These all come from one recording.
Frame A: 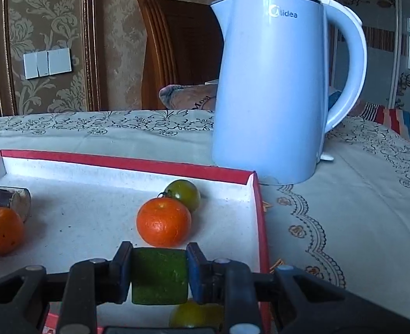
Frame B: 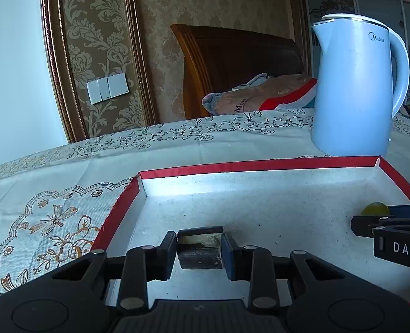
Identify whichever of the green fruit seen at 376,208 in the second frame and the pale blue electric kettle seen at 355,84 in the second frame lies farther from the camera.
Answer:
the pale blue electric kettle
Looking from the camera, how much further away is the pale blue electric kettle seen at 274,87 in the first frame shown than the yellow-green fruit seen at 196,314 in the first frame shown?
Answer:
roughly 17.7 cm
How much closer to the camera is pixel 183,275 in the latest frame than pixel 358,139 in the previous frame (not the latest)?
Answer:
35.4 cm
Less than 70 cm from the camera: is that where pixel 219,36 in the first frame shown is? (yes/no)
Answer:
no
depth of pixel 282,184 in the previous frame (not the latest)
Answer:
roughly 34.6 cm
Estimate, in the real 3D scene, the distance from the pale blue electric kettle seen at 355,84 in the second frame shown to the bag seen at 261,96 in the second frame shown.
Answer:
roughly 84.3 cm
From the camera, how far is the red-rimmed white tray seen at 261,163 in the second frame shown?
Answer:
roughly 25.2 cm
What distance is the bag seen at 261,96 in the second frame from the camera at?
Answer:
roughly 107.4 cm
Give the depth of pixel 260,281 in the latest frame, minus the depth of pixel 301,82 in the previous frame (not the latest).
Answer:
-24.1 cm
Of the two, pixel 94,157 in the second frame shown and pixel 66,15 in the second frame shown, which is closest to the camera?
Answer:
pixel 94,157 in the second frame shown
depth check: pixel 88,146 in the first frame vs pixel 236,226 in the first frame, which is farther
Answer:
pixel 88,146 in the first frame
